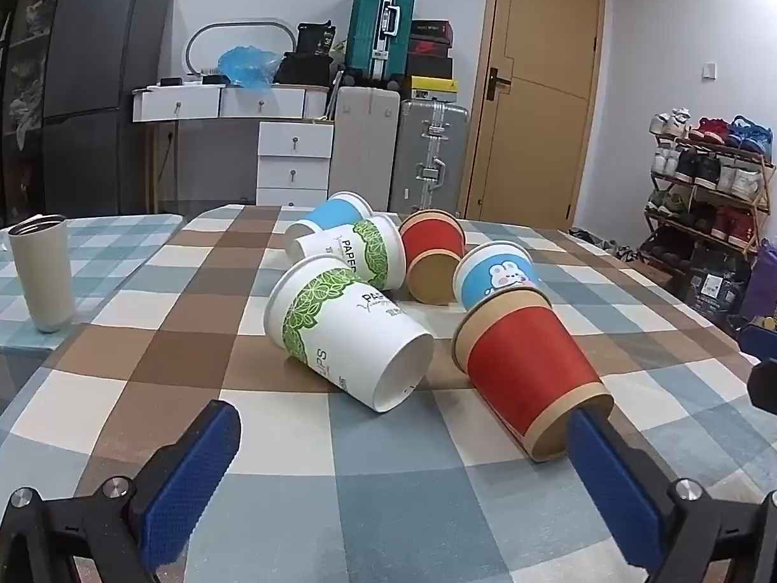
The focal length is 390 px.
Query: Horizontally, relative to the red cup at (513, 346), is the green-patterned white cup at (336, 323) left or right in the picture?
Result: left
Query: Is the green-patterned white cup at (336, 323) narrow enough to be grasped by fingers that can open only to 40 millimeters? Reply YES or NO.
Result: NO
